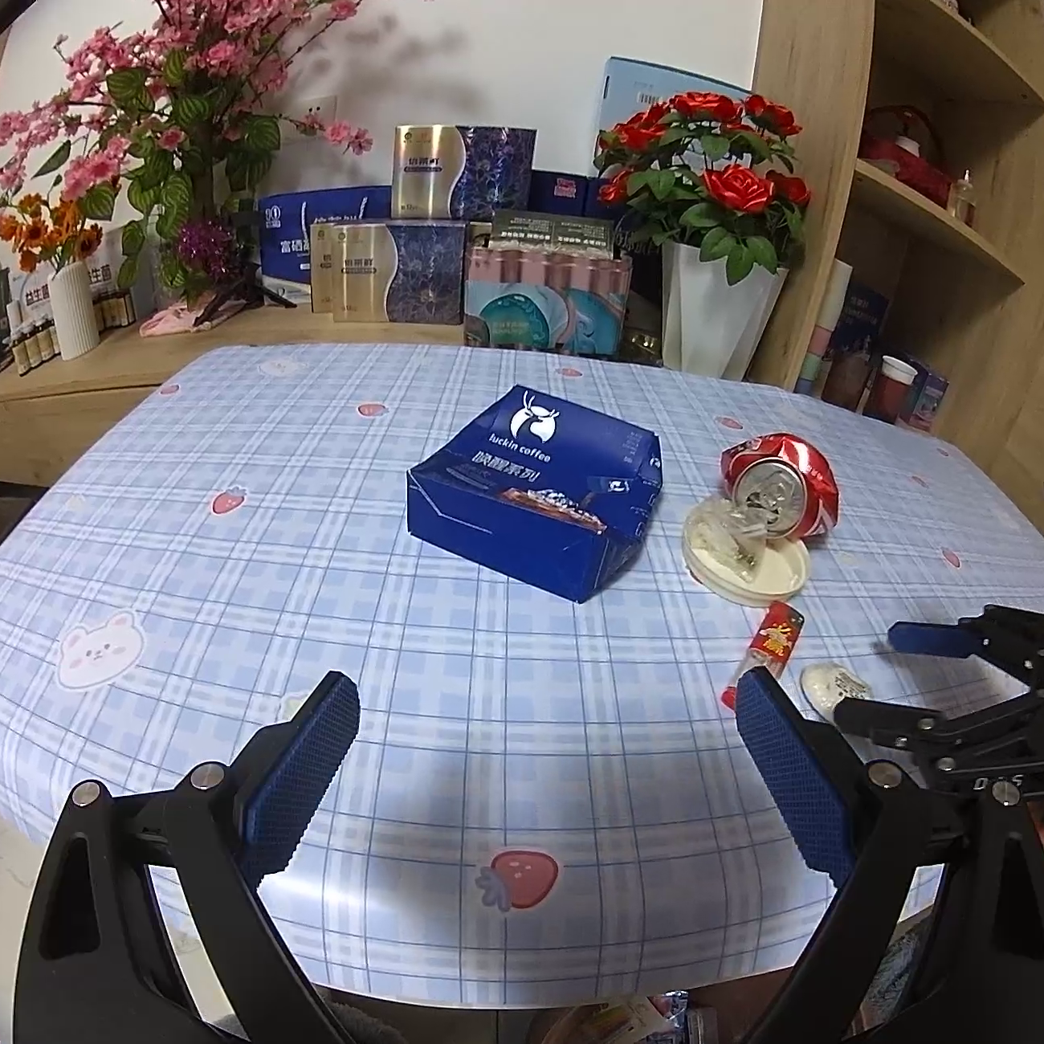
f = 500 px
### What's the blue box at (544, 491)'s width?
0.145 metres

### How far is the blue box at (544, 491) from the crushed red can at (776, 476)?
0.151 metres

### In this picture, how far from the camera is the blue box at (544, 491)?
0.315 metres

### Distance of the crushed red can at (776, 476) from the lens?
0.292 metres

